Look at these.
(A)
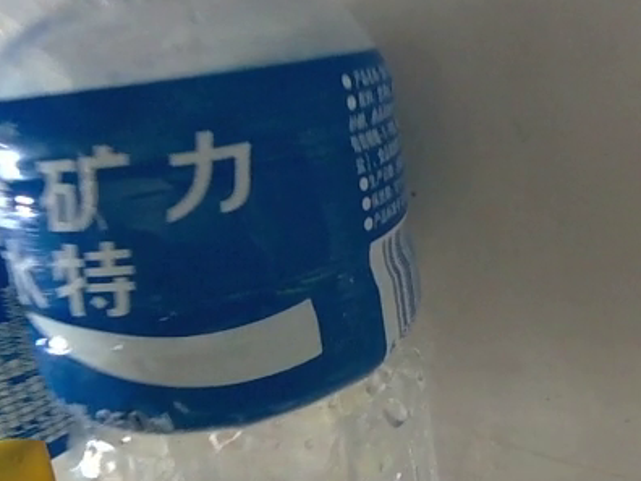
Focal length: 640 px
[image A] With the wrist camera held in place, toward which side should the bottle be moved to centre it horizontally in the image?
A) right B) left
A)
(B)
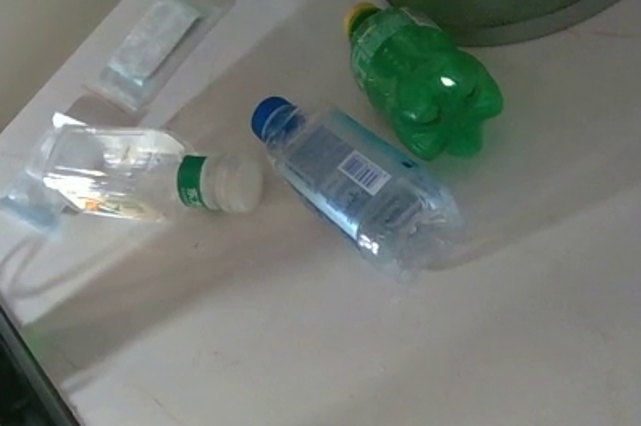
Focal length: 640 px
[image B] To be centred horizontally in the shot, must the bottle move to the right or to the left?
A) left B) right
A)
